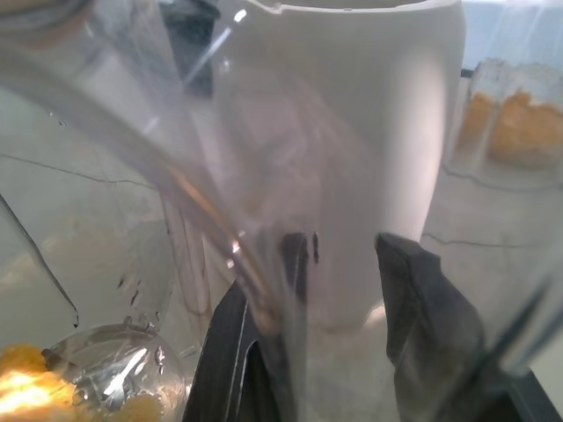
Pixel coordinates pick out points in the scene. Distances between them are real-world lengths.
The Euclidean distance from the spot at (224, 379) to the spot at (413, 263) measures 4.7cm.
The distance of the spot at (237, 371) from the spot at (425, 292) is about 4.0cm.
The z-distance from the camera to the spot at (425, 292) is 7.1cm.
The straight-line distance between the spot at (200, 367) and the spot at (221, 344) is 0.5cm.
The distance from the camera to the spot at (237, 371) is 6.0cm.
